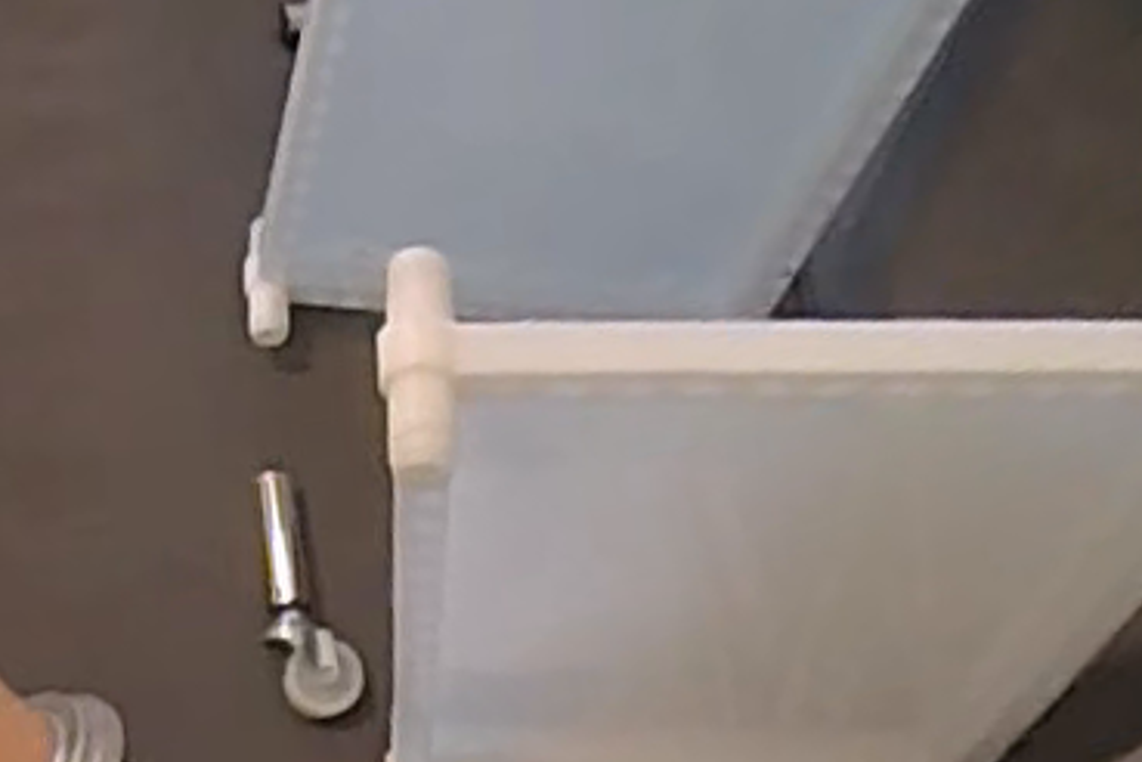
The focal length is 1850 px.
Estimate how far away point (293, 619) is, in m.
0.953
